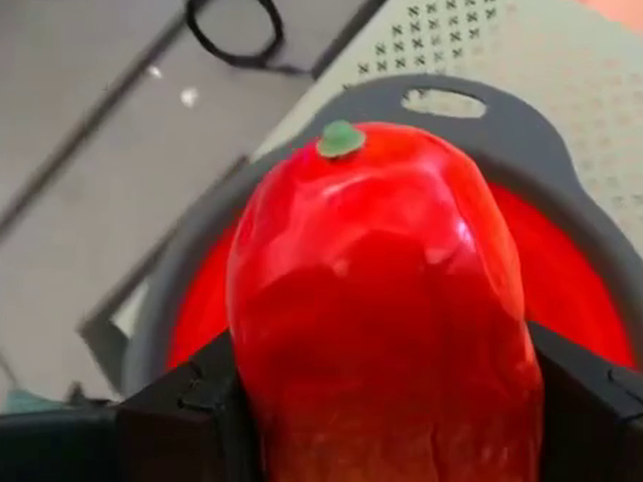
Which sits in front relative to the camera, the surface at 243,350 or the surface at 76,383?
The surface at 243,350.

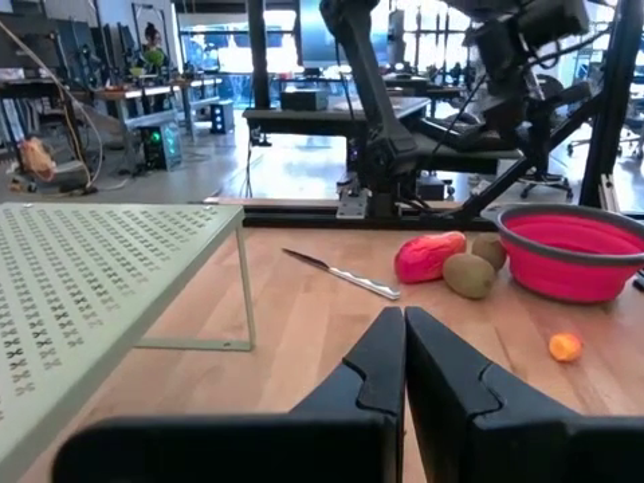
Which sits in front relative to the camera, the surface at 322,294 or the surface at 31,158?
The surface at 322,294.

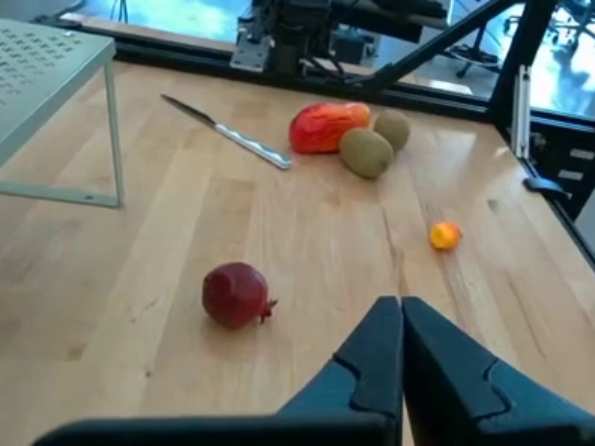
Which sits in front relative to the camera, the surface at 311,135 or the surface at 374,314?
The surface at 374,314.

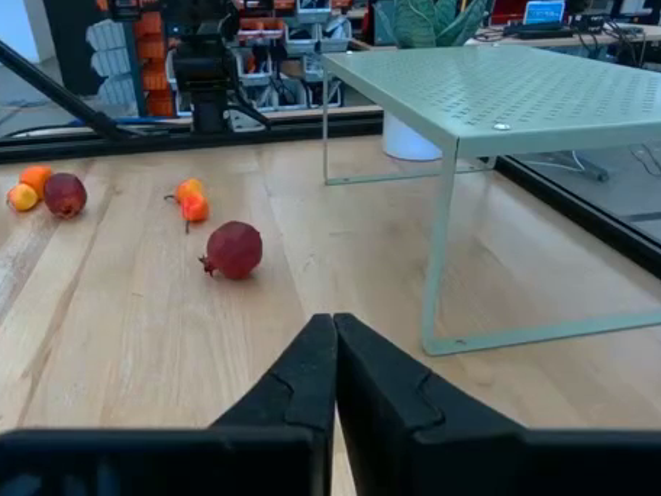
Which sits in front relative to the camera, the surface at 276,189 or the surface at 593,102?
The surface at 593,102.

